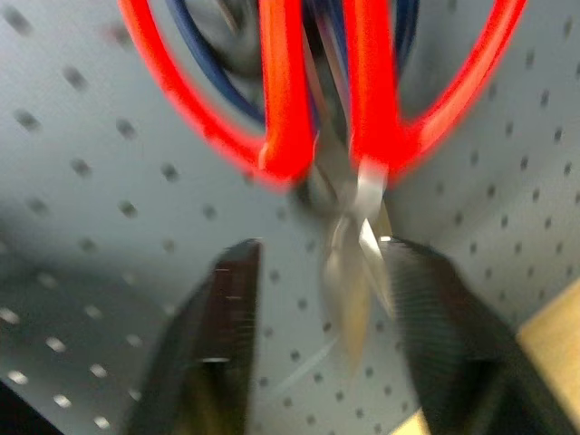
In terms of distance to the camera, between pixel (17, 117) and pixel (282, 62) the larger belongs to pixel (17, 117).
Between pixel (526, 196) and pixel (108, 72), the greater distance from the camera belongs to pixel (526, 196).
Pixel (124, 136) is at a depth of 5.6 inches.
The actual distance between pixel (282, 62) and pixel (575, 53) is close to 7.1 inches.
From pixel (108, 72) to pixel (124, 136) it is 0.9 inches.
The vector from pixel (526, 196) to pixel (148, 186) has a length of 8.2 inches.
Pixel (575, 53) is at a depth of 7.1 inches.
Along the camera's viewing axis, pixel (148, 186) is 5.9 inches out.
